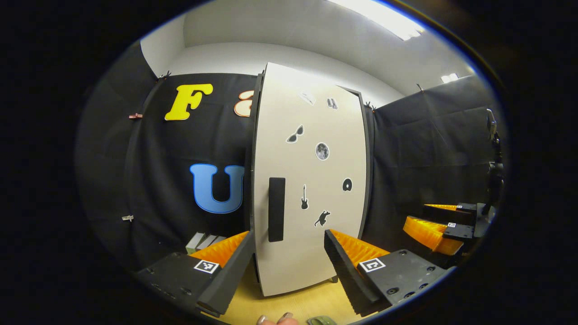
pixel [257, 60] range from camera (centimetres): 90.3
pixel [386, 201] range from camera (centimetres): 92.2
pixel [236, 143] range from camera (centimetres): 76.7
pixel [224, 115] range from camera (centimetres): 74.5
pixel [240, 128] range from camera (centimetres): 78.0
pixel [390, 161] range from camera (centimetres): 95.2
